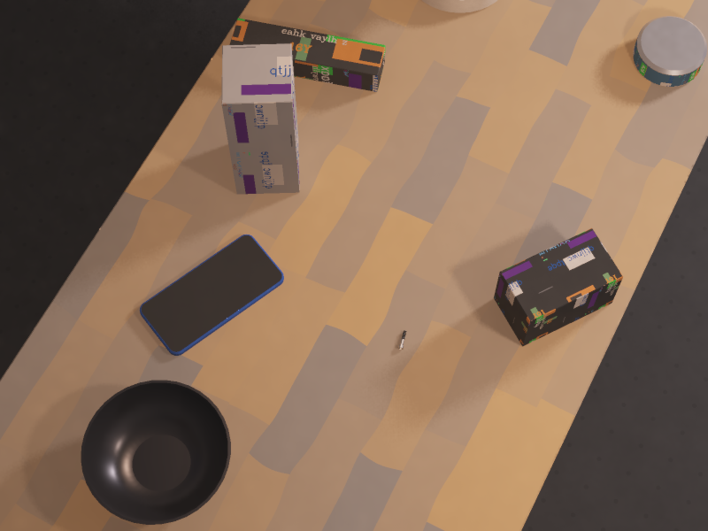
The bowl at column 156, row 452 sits 1.5 meters from the camera.
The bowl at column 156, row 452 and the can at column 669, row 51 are 0.8 meters apart.
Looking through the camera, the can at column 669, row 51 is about 1.7 meters away.
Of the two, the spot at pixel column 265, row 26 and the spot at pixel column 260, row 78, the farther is the spot at pixel column 265, row 26.
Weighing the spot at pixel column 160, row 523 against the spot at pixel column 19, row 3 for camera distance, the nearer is the spot at pixel column 160, row 523.
